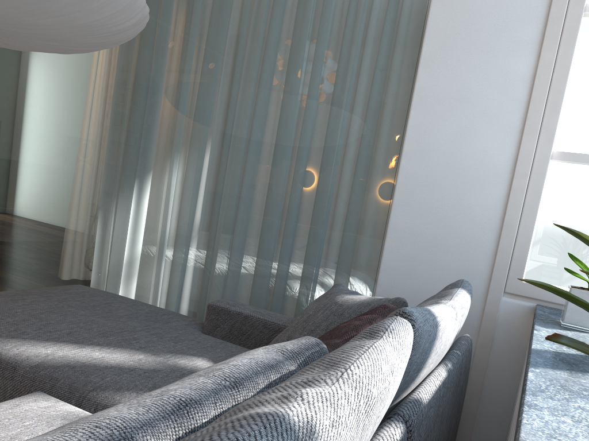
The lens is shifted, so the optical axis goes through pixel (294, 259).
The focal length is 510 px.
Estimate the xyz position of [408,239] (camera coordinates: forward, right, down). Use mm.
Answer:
(2143, 479, -82)

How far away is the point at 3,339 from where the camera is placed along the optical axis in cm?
169

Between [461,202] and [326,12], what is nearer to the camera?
[461,202]

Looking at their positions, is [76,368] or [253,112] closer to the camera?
[76,368]

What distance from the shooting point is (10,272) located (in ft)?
10.8

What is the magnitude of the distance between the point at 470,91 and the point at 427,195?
1.43 feet

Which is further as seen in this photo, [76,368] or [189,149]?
[189,149]

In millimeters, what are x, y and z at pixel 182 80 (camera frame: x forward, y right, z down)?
(2636, -583, -927)

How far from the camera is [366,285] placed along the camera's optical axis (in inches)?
87.8

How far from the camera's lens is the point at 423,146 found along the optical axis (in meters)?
2.10

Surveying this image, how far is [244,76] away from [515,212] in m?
1.40

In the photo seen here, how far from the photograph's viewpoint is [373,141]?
7.20 ft

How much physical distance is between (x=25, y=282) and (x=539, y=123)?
3021mm

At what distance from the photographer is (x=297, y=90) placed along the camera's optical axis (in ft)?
7.70

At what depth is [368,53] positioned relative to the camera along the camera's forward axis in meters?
2.19

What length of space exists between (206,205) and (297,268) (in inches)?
23.8

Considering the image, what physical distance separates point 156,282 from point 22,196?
121 cm

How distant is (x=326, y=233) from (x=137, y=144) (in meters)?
1.22

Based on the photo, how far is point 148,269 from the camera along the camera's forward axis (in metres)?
2.78

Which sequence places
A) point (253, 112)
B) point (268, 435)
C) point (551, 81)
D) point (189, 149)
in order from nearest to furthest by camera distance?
point (268, 435)
point (551, 81)
point (253, 112)
point (189, 149)

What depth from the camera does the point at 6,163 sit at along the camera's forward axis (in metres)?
3.28

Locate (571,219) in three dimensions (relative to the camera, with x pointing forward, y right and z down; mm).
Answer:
(26026, 14171, -2031)

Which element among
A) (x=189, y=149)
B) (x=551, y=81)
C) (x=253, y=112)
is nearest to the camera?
(x=551, y=81)
